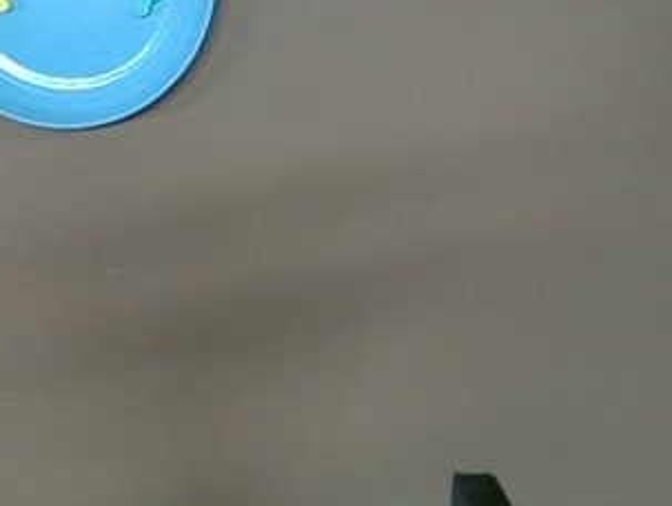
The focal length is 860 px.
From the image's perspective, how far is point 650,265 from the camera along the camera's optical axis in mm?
654

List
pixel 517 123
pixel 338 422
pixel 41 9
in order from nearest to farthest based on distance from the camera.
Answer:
pixel 41 9 < pixel 517 123 < pixel 338 422

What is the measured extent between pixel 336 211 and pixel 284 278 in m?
0.06

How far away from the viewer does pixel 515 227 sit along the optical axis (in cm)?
63.1

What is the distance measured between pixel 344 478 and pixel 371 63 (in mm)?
316

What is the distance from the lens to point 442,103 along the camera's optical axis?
59.6cm

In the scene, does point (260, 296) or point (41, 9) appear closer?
point (41, 9)

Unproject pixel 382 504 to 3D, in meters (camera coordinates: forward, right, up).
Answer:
(0.690, 0.034, -0.192)

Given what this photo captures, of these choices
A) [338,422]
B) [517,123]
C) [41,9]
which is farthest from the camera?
[338,422]

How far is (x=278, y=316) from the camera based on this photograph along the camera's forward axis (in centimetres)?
62.9

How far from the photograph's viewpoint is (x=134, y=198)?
0.59 metres

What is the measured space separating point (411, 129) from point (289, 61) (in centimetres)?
9.8

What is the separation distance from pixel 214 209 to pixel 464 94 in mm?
191

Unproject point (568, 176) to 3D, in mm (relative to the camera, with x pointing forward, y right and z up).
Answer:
(624, 164, 55)

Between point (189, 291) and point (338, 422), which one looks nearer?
point (189, 291)

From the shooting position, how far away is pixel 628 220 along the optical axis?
64.0 centimetres

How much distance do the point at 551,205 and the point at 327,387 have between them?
210 millimetres

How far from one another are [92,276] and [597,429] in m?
0.40

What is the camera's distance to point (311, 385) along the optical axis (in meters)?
0.65

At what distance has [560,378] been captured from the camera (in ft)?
2.21

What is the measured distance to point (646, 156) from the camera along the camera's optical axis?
626 millimetres

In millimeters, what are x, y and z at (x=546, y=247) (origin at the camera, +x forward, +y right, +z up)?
(639, 151, 5)

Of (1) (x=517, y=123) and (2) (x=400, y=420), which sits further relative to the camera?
(2) (x=400, y=420)
